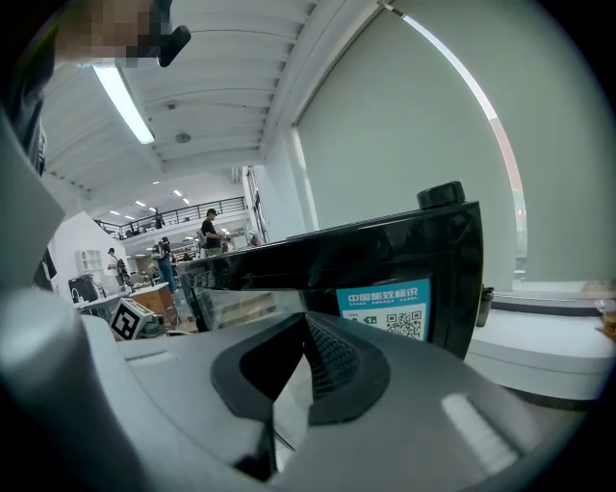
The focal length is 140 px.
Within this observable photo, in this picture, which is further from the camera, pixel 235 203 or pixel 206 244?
pixel 235 203

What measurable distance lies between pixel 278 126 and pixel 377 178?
5.568 ft

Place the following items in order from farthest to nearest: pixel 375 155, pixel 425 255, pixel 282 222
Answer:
pixel 282 222, pixel 375 155, pixel 425 255

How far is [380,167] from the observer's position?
92.7cm

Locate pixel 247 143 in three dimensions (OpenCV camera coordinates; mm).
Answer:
(-1061, -1829, 2298)

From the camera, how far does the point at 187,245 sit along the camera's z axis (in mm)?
5140

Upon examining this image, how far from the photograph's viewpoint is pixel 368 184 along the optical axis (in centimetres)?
107.1

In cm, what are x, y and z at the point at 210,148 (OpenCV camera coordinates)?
(-169.0, -167.5, 206.1)

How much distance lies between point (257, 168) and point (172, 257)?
489.3cm

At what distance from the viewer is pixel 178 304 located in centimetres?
248.1

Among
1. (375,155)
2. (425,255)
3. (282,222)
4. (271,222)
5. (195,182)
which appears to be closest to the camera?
(425,255)

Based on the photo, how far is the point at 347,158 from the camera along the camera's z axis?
1167mm

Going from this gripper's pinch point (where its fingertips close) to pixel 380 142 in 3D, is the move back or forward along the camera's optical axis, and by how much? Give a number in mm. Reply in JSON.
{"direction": "forward", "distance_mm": 749}

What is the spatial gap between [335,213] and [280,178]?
45.08 inches

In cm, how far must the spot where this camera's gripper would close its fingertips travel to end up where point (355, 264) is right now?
5.8

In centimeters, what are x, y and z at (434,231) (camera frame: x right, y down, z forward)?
(9.3, -0.8, 8.5)

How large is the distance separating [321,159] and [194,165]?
2.343m

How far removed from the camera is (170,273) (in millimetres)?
2964

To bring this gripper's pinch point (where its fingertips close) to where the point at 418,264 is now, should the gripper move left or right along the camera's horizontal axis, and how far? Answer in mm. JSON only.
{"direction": "right", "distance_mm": 92}

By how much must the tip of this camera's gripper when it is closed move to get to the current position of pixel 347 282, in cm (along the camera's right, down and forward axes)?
(4.1, -2.0, 0.5)

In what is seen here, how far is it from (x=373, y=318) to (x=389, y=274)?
0.041m

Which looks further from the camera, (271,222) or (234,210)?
(234,210)

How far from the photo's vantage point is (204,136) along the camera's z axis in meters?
1.732

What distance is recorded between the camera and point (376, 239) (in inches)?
3.96

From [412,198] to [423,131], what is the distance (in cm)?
42.3

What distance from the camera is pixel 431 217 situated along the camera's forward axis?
0.084 meters

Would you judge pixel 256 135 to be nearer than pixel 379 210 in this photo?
No
